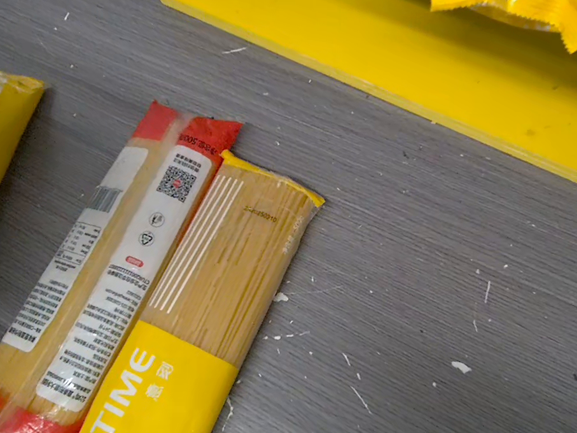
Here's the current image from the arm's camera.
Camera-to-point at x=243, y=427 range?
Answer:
around 280 mm
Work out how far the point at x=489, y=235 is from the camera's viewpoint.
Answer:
around 320 mm
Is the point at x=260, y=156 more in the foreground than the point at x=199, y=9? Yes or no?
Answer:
yes
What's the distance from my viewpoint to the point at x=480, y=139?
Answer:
around 356 mm
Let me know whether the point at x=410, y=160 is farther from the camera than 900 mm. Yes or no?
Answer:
no
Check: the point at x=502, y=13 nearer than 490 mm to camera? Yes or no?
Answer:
yes
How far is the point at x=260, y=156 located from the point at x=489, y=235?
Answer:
around 198 mm
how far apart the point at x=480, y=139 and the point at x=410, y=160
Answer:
around 62 mm
